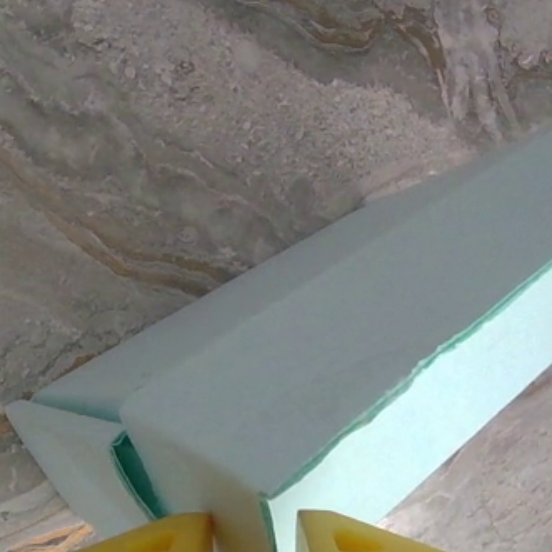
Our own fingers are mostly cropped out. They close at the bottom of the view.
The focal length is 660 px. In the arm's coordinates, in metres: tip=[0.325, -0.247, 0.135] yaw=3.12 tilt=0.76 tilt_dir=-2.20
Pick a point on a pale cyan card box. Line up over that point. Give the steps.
Pale cyan card box: at (402, 319)
Spot straight below the gripper: (252, 549)
Gap right in the image ~ 0.030 m
Gap up in the image ~ 0.035 m
Image right, in the arm's axes = (cos(yaw), sin(yaw)) = (cos(3.12), sin(3.12)) = (-1.000, 0.022)
Image up, in the arm's axes = (-sin(yaw), cos(yaw)) = (-0.022, -1.000)
Move = gap right * image right + gap up * image up = 0.030 * (-1.000, 0.022) + 0.035 * (-0.022, -1.000) = (-0.031, -0.034) m
Target = tip + move = (0.325, -0.247) + (-0.031, -0.034) = (0.294, -0.281) m
Distance to move = sqrt((-0.031)**2 + (-0.034)**2) = 0.046 m
Lined up already (within 0.02 m)? 0.046 >= 0.02, so no
